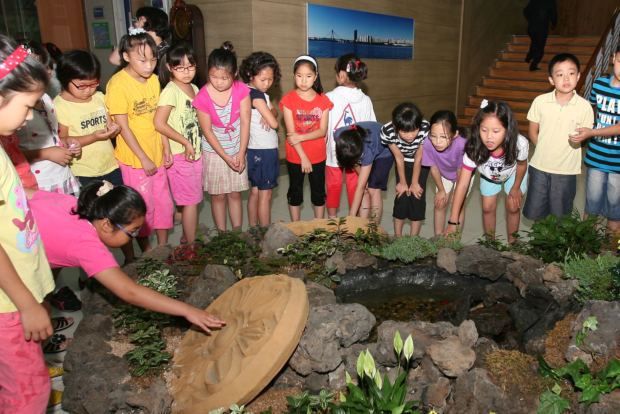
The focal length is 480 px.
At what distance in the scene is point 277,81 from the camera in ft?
18.2

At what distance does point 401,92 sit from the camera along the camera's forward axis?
8.63m

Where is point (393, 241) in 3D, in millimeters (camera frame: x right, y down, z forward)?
(617, 250, 3373)

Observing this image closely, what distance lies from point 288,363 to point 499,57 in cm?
1088

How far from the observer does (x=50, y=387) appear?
2.20 m

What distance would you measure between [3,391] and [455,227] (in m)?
2.72

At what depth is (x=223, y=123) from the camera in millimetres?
3928

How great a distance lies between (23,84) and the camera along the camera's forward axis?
1796mm

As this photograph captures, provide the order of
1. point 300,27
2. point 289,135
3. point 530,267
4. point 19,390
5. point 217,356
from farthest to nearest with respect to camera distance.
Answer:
point 300,27 → point 289,135 → point 530,267 → point 217,356 → point 19,390

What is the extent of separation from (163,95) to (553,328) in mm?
3155

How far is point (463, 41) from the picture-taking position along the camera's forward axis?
31.9ft

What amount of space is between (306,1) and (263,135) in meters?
3.30

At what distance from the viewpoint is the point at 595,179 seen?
11.3 feet

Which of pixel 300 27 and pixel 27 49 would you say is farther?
pixel 300 27

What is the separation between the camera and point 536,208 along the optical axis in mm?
3577

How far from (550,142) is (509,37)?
31.0 ft

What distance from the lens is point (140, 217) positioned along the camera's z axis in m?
2.38

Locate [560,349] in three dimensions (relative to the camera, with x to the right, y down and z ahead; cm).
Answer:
(114, 65, 201)

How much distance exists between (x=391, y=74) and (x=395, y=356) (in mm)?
6828

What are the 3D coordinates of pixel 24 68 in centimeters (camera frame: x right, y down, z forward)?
(-95, -47, 179)

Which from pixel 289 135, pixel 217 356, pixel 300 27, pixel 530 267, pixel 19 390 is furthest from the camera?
pixel 300 27

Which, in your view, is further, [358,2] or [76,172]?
[358,2]

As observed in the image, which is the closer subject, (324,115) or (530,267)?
(530,267)
